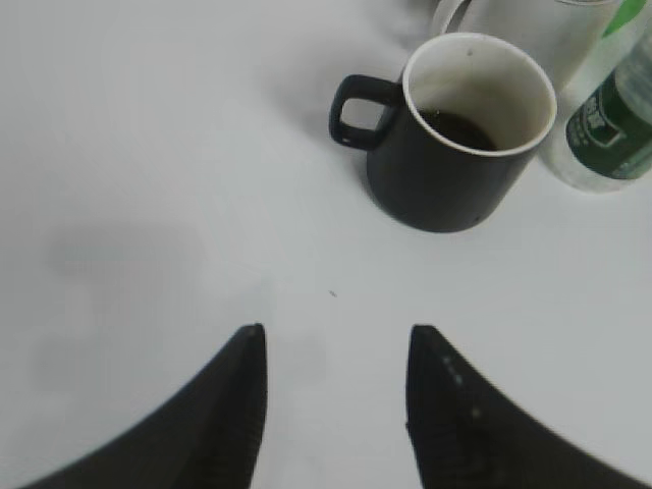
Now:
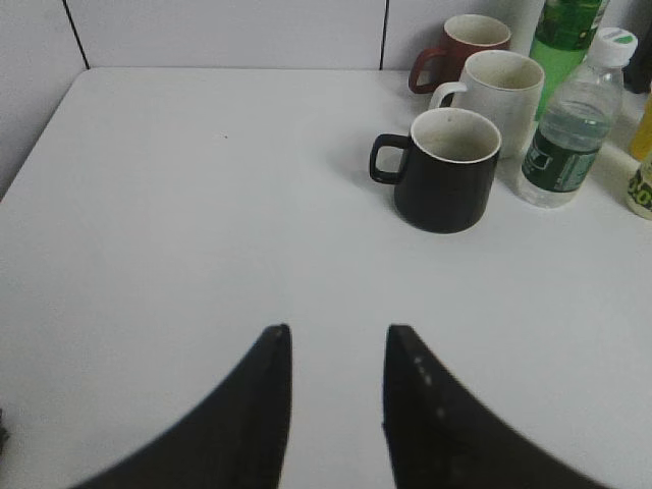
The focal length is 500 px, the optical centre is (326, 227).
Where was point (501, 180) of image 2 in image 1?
hidden
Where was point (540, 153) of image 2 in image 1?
[606, 122]
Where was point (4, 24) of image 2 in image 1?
out of view
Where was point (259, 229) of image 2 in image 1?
[152, 216]
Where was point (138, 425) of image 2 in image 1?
out of view
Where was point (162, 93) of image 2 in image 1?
out of view
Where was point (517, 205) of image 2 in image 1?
[546, 183]
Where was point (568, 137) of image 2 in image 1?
out of view
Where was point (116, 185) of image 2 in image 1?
out of view
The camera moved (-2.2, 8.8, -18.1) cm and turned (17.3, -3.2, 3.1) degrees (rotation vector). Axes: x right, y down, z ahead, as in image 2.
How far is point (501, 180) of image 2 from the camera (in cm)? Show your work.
Match in image 1: hidden, so can't triangulate
Depth by eye ≈ 54.0 cm
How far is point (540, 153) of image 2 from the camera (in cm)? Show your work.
Match in image 1: (606, 122)
Lens distortion: small
Corrected for the turn = (606, 122) rotated by (-17.3, 3.2, -3.1) degrees = (635, 258)
Disparity in y = 258 - 153 = 105 px
Pixels from centre = 258 - 227 = 31 px
Depth = (focal length · move down - pixels from centre · move ahead) / disparity = (500 · 8.8 - 31 · (-18.1)) / 105 = (4400 - (-561.1)) / 105 = 4961.1 / 105 = 47.2 cm
